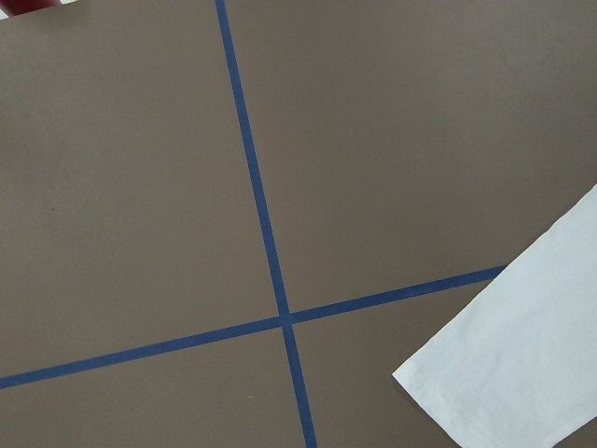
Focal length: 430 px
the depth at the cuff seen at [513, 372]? Its depth is about 387mm.
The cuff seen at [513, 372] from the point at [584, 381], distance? Just about 62mm.
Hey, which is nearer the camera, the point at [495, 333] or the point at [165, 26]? That would be the point at [495, 333].
